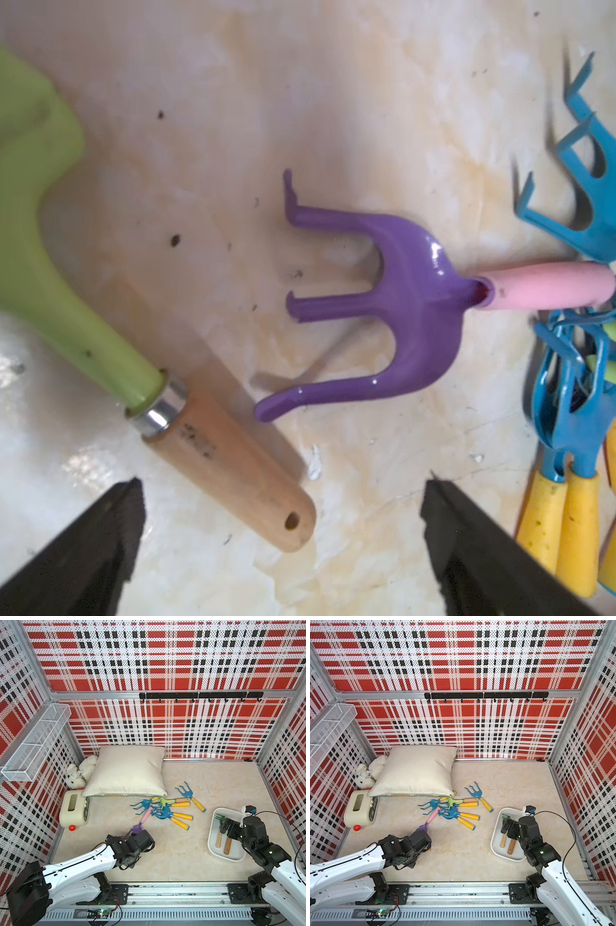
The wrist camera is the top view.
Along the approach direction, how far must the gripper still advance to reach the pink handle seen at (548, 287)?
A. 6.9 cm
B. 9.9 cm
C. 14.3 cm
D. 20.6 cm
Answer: B. 9.9 cm
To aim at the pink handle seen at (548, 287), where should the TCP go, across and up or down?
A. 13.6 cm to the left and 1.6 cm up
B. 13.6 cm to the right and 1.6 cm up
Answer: B. 13.6 cm to the right and 1.6 cm up
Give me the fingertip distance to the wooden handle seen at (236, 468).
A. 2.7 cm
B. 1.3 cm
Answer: A. 2.7 cm
